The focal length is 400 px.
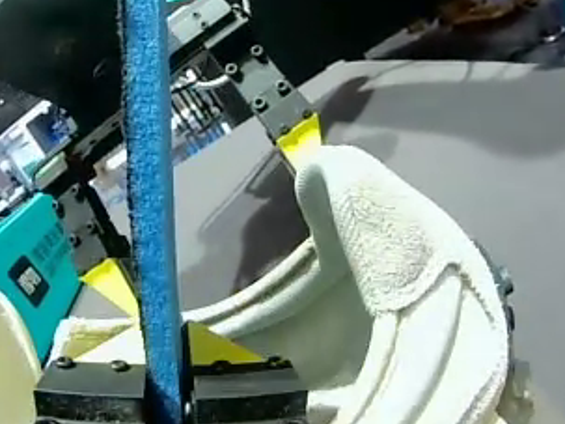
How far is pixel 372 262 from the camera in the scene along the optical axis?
0.332 feet

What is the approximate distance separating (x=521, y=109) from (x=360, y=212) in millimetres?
286

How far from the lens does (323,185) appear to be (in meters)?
0.109

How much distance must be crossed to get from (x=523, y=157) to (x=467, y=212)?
6.5 centimetres

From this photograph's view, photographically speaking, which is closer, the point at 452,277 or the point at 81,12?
the point at 452,277

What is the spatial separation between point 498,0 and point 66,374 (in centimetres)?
365.3

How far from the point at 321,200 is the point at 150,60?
6.0cm

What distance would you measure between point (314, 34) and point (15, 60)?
2262mm

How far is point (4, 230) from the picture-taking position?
39.4cm

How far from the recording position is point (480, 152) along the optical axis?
0.942ft

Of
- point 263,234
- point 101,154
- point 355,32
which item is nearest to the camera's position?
point 101,154

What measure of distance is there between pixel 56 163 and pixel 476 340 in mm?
189

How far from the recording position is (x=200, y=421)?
3.01 inches

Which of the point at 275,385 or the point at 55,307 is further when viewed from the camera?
the point at 55,307

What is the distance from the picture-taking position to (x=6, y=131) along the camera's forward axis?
505.3cm

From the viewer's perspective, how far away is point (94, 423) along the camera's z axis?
71 millimetres

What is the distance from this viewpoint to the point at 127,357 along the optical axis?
9.0 centimetres

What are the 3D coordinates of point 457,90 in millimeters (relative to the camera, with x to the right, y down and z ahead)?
(204, -127, 400)

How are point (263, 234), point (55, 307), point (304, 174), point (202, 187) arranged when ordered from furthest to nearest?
point (202, 187)
point (55, 307)
point (263, 234)
point (304, 174)

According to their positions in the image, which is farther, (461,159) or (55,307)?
(55,307)

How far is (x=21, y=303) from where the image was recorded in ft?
1.197

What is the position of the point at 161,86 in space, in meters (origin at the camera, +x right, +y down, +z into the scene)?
(-0.025, -0.027, 0.079)

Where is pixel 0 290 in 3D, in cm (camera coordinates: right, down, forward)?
(-29.6, 9.3, 34.2)
